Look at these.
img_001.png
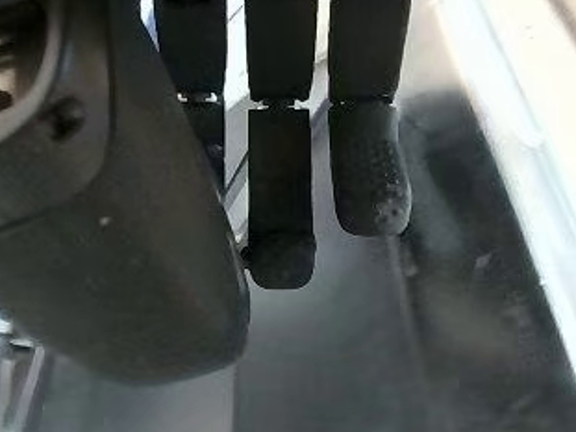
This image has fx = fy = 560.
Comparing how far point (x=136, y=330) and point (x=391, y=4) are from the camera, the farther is point (x=391, y=4).
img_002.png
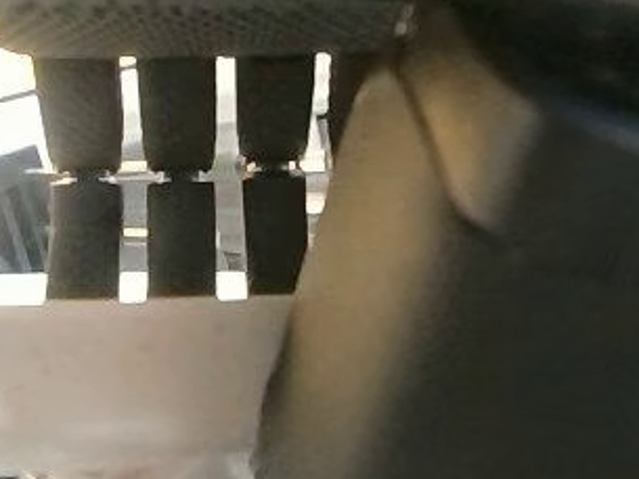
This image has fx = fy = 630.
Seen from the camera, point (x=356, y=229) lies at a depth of 65 millimeters.
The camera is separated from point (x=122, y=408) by 89 millimeters.
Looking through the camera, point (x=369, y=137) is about 64 millimeters away.
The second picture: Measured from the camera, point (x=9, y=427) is 95 millimeters away.
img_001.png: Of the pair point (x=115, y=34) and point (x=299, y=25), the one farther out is point (x=299, y=25).
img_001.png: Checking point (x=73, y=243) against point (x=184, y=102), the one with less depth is point (x=73, y=243).
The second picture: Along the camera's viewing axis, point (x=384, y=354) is 62 millimeters out.
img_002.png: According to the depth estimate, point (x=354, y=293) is 65 millimeters from the camera.
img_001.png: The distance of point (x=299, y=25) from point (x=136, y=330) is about 80 millimeters.
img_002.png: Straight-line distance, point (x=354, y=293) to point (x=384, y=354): 7 millimeters.
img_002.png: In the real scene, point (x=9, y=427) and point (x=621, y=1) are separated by 96 millimeters, point to point.
